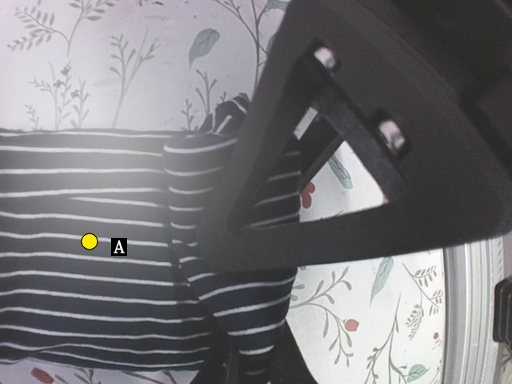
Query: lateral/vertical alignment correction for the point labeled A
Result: Needs 0.06 m to the left and 0.04 m up to point at the point labeled A.
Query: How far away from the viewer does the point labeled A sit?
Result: Estimated at 0.08 m.
